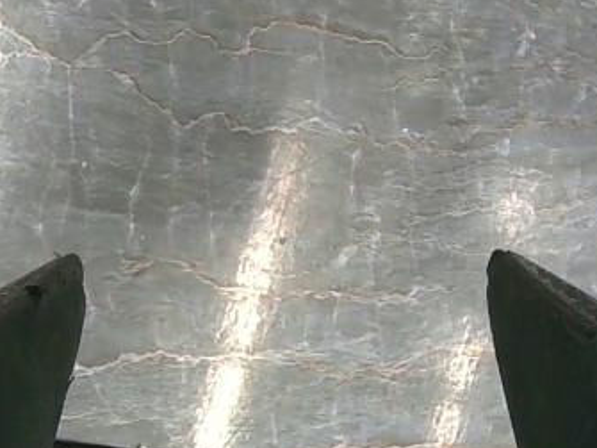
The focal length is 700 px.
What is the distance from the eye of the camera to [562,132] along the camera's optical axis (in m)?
0.269

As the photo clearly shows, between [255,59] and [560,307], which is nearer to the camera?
[560,307]

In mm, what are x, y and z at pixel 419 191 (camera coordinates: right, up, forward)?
(44, 12, 257)

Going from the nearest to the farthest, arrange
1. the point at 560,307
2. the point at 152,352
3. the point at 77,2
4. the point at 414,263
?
the point at 560,307 < the point at 77,2 < the point at 152,352 < the point at 414,263

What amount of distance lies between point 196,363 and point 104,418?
0.120 ft

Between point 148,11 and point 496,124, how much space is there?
132 mm

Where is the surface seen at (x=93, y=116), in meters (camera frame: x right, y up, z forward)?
(-0.065, 0.034, 0.220)

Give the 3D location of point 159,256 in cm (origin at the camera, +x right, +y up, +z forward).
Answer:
(-4.7, -1.1, 23.6)

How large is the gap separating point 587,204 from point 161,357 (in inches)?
6.89

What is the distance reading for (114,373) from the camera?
24.1 cm

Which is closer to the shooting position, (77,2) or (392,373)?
(77,2)

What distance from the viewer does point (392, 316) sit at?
0.872 ft

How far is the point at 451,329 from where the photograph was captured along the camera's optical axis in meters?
0.274

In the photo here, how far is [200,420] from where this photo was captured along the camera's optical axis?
0.832 feet

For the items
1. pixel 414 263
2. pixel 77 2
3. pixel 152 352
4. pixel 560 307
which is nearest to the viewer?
pixel 560 307

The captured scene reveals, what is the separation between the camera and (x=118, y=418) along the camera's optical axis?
0.804ft

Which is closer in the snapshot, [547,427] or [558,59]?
[547,427]

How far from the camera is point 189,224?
0.777ft

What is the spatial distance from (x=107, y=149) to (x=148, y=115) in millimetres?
17

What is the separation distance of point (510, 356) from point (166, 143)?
0.136 metres

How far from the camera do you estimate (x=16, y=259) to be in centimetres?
22.4

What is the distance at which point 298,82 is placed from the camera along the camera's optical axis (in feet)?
0.774

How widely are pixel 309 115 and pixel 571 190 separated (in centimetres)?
11.2
